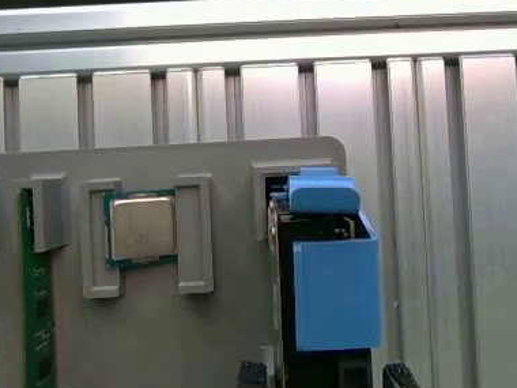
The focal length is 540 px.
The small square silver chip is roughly 0.030 meters across.
